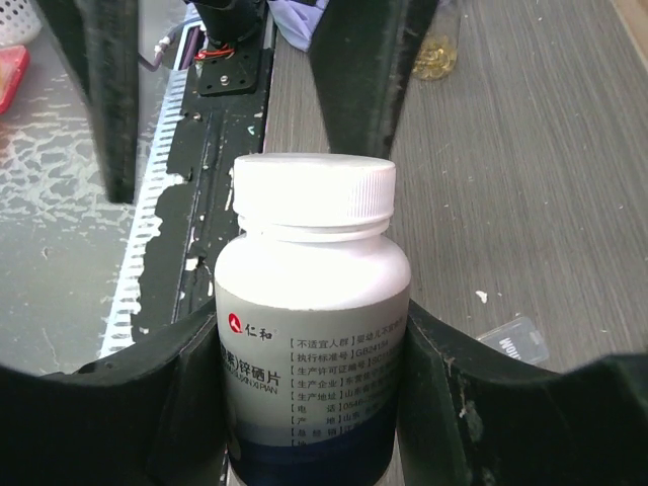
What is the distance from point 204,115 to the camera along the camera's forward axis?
1.459ft

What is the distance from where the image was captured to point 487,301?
0.30m

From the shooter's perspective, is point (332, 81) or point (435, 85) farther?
point (435, 85)

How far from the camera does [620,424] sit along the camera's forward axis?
0.115 feet

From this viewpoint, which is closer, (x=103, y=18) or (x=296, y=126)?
(x=103, y=18)

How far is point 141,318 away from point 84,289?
7.5 cm

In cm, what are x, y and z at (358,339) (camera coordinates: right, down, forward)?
(0.9, 2.1, 8.9)

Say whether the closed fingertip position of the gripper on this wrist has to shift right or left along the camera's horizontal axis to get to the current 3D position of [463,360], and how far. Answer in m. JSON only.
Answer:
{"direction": "right", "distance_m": 0.031}

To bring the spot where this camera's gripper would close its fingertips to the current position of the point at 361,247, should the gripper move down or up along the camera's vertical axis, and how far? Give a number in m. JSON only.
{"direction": "up", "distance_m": 0.018}

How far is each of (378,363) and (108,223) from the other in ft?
1.28

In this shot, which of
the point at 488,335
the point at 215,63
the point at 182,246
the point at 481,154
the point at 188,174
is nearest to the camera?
the point at 488,335

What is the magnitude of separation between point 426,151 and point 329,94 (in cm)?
27.8

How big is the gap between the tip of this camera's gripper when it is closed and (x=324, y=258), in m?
0.06

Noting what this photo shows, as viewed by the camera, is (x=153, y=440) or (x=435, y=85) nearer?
(x=153, y=440)

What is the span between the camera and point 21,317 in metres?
0.38

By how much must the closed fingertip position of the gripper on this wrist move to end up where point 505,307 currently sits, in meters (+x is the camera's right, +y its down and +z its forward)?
(0.141, 0.027, 0.145)

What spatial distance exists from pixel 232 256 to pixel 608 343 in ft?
0.94

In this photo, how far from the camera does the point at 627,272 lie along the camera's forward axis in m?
0.29

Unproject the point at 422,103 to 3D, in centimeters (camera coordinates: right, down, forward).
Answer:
(10.3, -14.2, 39.0)

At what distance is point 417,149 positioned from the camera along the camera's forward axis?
0.37m

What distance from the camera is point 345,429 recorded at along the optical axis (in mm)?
95

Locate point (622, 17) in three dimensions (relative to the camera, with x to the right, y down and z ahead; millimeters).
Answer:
(292, -221, 380)

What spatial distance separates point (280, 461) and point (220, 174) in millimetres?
346

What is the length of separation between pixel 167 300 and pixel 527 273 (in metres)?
0.30

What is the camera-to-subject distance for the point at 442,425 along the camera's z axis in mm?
74

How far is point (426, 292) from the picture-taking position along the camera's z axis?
31.2 cm

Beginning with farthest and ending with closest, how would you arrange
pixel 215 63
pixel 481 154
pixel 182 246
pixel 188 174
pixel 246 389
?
pixel 215 63 → pixel 188 174 → pixel 182 246 → pixel 481 154 → pixel 246 389
